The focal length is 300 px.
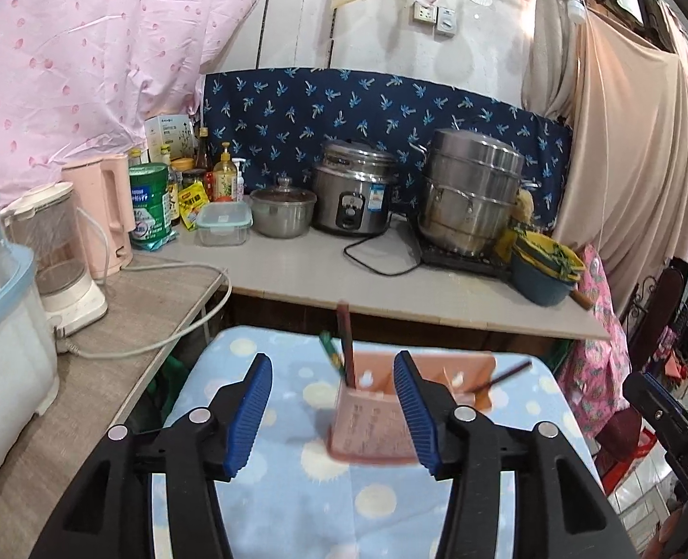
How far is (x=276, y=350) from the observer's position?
483 mm

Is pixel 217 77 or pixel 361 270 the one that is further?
pixel 217 77

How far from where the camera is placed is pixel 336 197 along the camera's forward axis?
0.782 meters

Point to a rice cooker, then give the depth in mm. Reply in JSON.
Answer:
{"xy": [354, 195], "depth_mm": 770}

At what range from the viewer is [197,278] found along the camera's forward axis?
0.518 metres

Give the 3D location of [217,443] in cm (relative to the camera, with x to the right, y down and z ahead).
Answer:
(-3.4, 4.5, 6.6)

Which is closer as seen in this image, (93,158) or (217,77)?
(93,158)

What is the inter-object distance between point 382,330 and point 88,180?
69.1cm

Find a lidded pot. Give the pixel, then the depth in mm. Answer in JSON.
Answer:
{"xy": [282, 211], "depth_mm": 749}

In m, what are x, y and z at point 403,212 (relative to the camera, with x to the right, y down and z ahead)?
(0.232, -0.256, 1.102)

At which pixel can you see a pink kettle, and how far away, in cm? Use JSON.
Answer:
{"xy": [105, 214], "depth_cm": 41.7}

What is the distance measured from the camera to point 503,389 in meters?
0.451

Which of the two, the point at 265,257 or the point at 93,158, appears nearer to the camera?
the point at 93,158

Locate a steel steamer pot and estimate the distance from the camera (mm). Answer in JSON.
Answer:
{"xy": [469, 195], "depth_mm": 658}

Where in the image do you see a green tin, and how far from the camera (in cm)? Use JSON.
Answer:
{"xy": [151, 204], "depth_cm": 57.8}

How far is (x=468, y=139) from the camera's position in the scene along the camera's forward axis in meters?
0.615

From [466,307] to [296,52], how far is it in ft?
3.499

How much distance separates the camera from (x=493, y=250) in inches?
30.84

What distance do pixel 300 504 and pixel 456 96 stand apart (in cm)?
115.6

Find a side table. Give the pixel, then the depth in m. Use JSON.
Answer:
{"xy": [129, 300], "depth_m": 0.421}

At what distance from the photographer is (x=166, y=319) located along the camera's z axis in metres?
0.403

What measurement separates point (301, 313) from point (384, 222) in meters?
0.388

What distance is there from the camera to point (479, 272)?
75.6 centimetres
